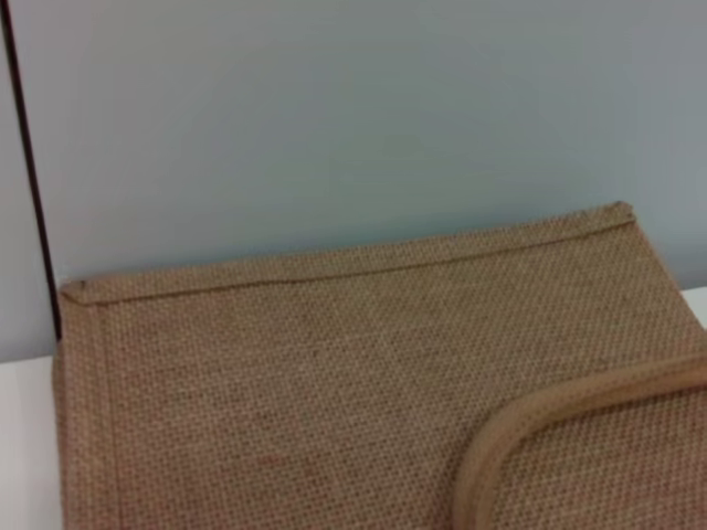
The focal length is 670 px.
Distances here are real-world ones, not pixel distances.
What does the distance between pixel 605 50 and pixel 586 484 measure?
0.159m

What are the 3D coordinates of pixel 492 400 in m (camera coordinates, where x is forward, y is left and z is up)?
(0.228, -0.049, -0.045)

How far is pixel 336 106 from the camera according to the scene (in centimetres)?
23.6

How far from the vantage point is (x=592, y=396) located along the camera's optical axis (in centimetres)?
22.7

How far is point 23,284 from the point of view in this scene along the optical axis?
244mm

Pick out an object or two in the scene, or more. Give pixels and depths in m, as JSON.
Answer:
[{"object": "handle", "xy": [552, 410], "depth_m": 0.223}]

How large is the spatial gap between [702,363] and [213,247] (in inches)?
7.29

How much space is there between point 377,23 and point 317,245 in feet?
0.305

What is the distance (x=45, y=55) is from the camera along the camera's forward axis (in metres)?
0.195

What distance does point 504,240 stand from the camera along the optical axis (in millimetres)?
291

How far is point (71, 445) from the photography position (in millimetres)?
198

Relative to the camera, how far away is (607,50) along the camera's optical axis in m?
0.258

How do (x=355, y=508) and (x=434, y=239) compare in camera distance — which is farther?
(x=434, y=239)

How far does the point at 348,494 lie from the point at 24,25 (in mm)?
161

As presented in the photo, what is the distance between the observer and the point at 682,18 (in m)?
0.259

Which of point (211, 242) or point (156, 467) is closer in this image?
point (156, 467)

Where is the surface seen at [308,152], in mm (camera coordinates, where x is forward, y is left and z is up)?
(245, 14, 42)
